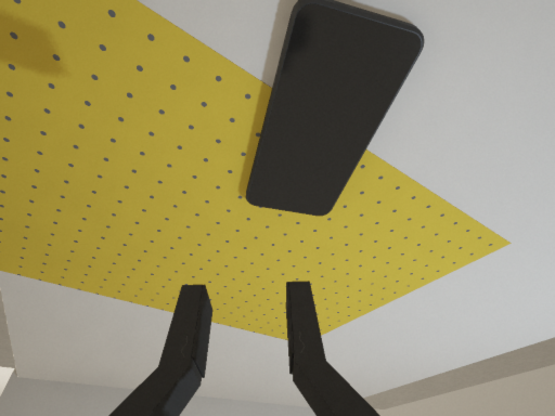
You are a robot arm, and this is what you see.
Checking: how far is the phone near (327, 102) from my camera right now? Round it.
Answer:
Roughly 18 cm from the viewpoint.
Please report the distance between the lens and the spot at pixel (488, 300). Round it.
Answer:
Around 39 cm.
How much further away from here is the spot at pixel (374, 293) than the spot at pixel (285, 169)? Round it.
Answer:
Depth difference is 15 cm.
